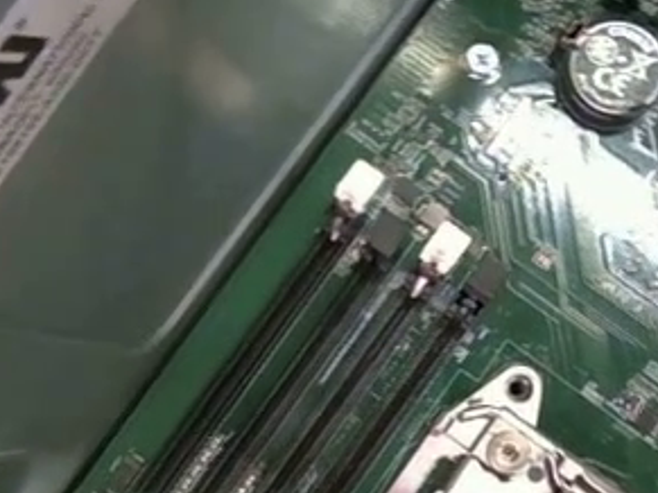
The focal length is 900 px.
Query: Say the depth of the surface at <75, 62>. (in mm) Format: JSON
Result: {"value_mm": 94}
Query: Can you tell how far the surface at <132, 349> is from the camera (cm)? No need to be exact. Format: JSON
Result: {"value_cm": 17}
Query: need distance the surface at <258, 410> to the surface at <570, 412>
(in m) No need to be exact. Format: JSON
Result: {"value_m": 0.06}
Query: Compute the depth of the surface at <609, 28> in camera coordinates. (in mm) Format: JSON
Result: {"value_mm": 189}
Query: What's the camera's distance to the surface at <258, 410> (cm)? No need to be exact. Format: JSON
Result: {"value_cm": 18}
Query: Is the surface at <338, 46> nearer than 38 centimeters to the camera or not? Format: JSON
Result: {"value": true}
